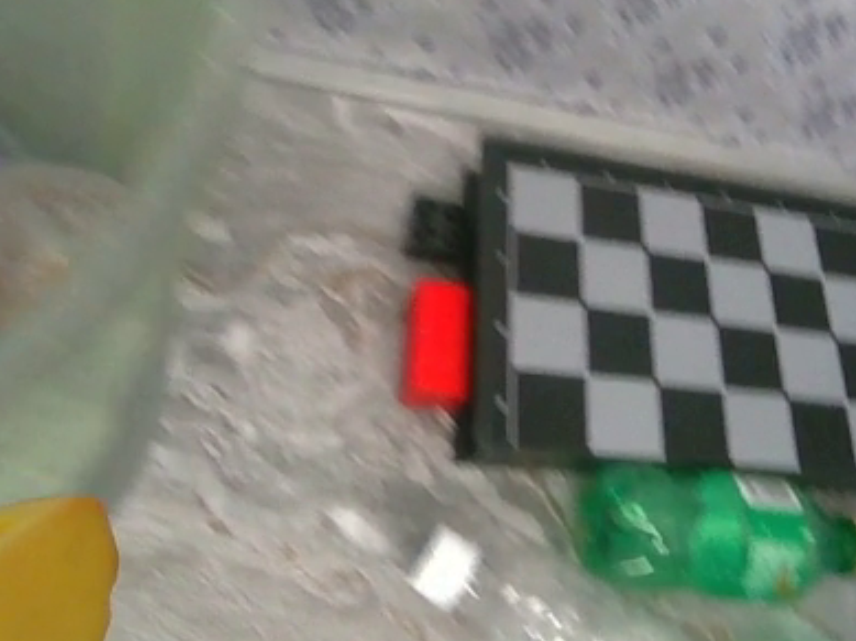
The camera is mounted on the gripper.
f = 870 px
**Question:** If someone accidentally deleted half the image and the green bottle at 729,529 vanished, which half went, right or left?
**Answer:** right

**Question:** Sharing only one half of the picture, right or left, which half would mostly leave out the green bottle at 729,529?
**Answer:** left

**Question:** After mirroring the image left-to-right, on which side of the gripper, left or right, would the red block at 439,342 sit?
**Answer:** right

